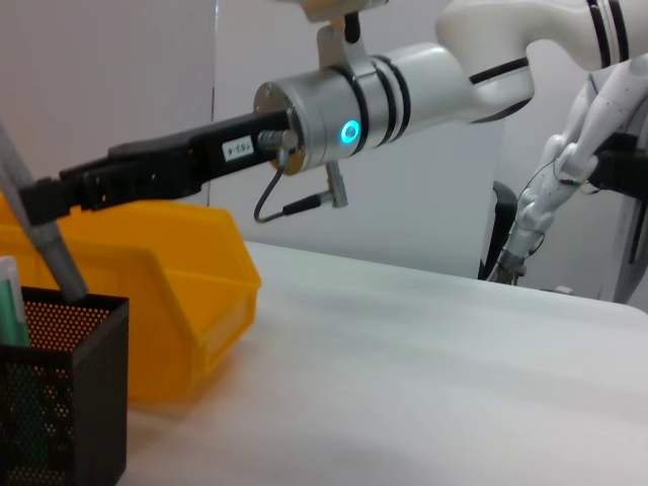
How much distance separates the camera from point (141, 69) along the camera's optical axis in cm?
76.6

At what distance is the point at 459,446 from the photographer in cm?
43.6

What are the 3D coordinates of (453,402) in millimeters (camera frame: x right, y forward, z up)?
(108, 495, -125)

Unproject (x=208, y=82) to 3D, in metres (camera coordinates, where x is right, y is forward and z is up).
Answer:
(-0.151, 0.856, 0.226)

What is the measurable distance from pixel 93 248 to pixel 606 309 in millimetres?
604

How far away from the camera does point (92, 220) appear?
553mm

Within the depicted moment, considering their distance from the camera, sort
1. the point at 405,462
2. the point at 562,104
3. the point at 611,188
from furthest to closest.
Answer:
the point at 562,104, the point at 611,188, the point at 405,462

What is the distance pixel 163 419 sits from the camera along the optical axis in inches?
17.03

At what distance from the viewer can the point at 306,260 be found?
0.835 meters

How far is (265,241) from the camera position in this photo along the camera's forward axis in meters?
0.922

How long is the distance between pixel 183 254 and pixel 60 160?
12.69 inches

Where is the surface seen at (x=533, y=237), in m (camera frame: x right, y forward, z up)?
(0.680, 1.956, 0.027)

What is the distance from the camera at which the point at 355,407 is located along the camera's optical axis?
473mm

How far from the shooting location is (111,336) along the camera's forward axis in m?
0.326

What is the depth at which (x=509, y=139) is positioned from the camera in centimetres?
249.7

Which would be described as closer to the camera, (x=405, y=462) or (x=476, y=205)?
(x=405, y=462)

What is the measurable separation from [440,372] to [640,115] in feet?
5.520

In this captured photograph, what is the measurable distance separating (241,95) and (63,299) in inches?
22.74

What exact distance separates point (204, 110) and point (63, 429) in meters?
0.634

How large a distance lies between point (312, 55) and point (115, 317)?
597mm

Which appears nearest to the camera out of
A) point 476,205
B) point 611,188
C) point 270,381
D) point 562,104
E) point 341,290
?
point 270,381

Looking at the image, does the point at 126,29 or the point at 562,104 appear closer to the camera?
the point at 126,29

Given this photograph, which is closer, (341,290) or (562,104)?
(341,290)
